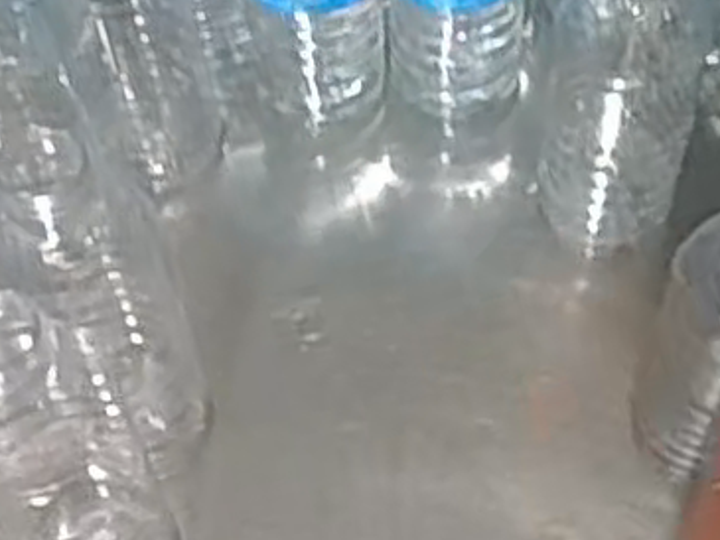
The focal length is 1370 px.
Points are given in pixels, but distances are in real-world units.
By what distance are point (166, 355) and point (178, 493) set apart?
0.06 metres

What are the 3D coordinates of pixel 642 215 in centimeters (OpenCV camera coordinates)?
(11.9, -2.3, 57.4)

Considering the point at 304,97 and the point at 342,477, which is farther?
the point at 304,97

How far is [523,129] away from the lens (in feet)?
2.09

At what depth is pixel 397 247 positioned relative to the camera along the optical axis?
59.5 centimetres

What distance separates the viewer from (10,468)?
55.4 cm

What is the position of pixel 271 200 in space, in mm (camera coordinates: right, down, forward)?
(-41, -32, 637)

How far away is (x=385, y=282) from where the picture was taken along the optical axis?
1.916ft

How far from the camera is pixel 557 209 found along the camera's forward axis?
1.931 feet

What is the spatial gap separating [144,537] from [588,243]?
220 millimetres

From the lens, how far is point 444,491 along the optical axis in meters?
0.54

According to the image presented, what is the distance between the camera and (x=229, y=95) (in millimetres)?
626

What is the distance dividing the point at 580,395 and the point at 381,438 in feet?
0.28

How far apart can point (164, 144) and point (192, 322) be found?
0.09 metres

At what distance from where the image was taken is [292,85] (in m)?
0.62

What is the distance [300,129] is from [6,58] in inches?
5.49

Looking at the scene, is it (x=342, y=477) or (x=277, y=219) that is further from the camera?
(x=277, y=219)

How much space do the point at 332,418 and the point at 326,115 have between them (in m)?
0.15

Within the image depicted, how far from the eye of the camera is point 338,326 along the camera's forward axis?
57.2cm

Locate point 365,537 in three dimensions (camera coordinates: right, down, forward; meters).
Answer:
(0.003, 0.104, 0.536)
